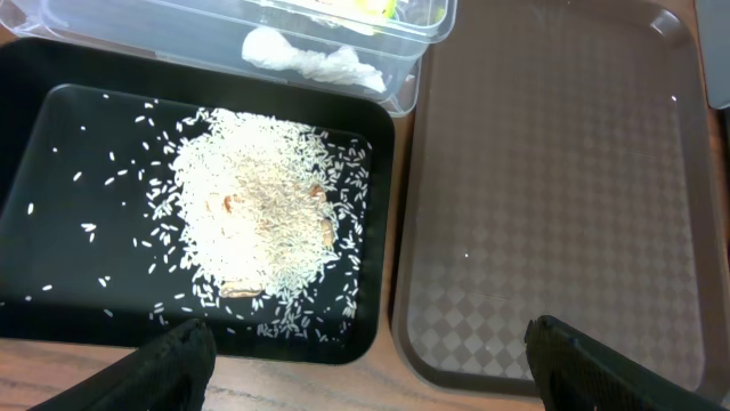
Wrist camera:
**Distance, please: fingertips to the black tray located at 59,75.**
31.5 cm.

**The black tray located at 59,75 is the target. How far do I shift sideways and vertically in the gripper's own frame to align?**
22.8 cm left, 3.9 cm up.

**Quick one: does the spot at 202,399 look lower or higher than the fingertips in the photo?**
Lower.

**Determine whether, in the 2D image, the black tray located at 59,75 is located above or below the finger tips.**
Above.

